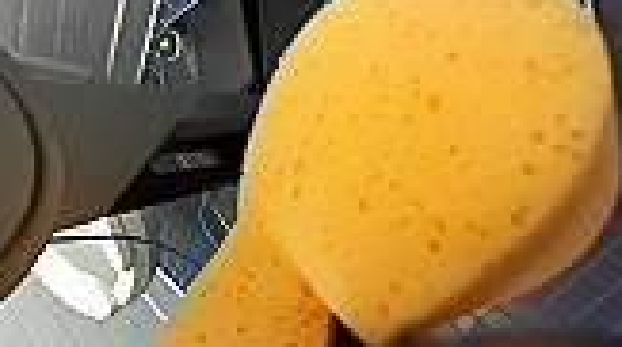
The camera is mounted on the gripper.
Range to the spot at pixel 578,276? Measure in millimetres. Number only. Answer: 623
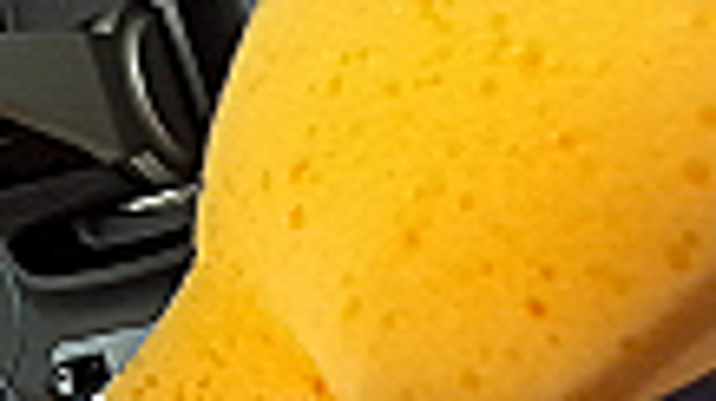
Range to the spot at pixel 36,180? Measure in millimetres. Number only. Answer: 277
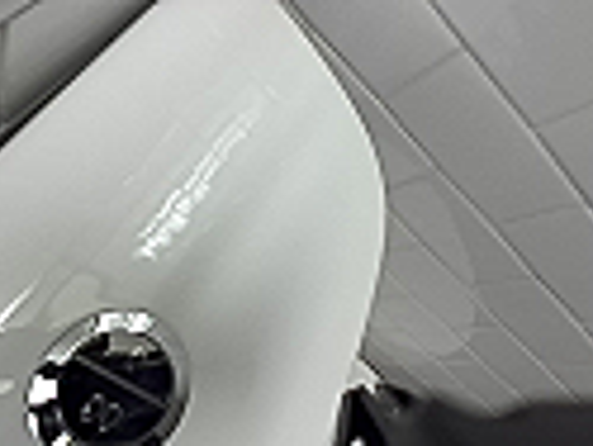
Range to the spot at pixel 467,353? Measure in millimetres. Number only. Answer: 551
